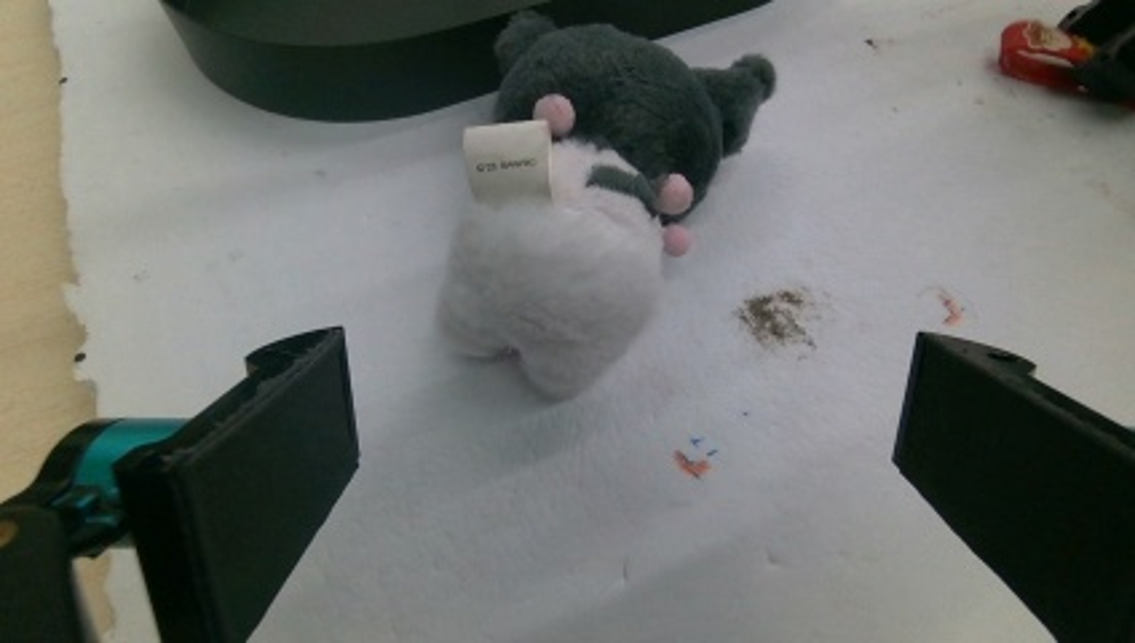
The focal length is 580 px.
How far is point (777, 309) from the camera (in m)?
0.17
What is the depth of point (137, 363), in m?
0.15
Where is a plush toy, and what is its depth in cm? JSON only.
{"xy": [552, 277], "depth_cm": 11.5}
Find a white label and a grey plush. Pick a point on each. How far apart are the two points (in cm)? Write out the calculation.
White label: pixel (509, 146), depth ≈ 11.5 cm
Grey plush: pixel (665, 111), depth ≈ 14.4 cm
Gap in the image plane ≈ 4.0 cm
Depth gap = 14.4 - 11.5 = 2.9 cm
Straight-line distance = √(gap in the image plane² + depth gap²) = √(4.0² + 2.9²) = 4.9 cm
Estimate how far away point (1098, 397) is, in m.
0.16
